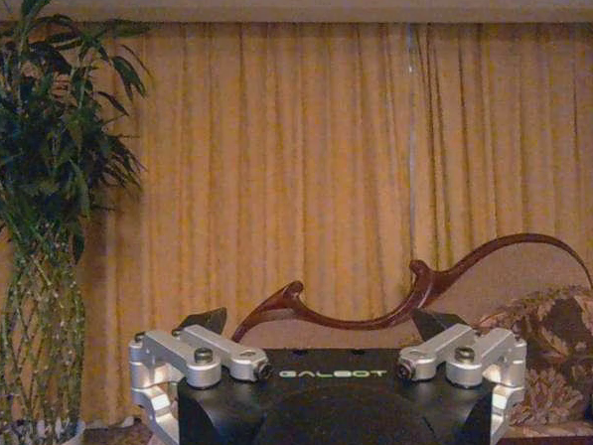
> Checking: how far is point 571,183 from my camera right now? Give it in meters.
Roughly 2.325m
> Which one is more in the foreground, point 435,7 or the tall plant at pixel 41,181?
The tall plant at pixel 41,181
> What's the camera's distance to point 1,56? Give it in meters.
Roughly 1.542m
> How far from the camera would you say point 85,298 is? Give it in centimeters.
Roughly 213.8cm
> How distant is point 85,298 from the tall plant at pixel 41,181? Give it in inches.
Roughly 35.9in
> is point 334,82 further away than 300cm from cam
No
